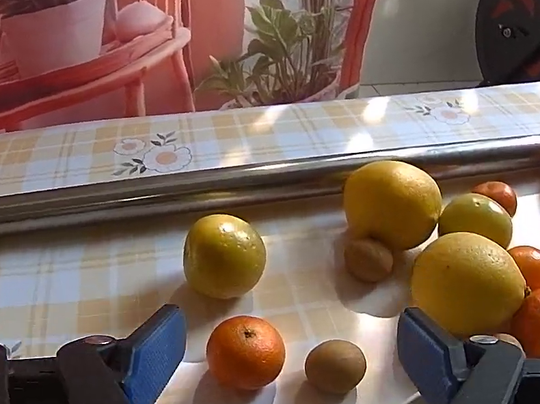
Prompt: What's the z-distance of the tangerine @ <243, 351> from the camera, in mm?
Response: 228 mm

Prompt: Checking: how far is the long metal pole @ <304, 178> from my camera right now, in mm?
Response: 345 mm

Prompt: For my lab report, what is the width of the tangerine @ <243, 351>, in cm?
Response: 3.8 cm

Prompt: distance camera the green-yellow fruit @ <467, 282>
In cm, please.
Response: 24.7 cm

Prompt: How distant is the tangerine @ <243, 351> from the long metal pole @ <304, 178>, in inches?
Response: 5.8 in

